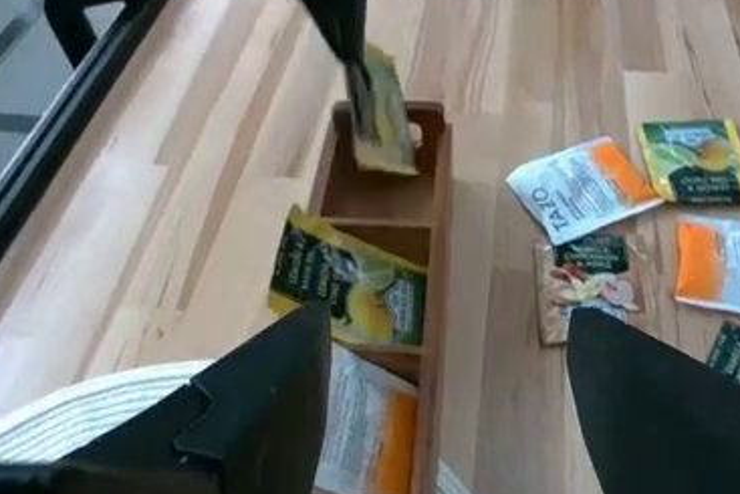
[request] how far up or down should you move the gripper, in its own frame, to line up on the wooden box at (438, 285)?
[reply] down: 92 millimetres
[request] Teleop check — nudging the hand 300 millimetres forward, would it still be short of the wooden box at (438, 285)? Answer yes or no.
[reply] no
